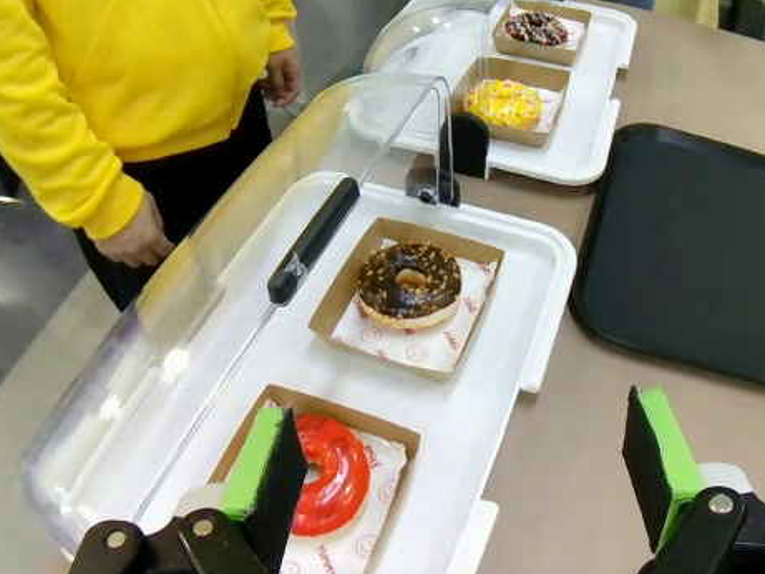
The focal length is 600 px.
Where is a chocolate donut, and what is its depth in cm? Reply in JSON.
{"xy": [407, 281], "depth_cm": 52.9}
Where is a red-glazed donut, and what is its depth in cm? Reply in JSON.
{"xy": [329, 500], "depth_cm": 38.4}
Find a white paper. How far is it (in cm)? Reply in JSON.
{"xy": [433, 347], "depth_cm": 50.7}
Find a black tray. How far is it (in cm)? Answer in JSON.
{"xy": [699, 276], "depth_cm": 55.9}
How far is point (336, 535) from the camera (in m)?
0.392
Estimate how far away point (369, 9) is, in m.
1.449
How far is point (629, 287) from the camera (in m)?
0.550
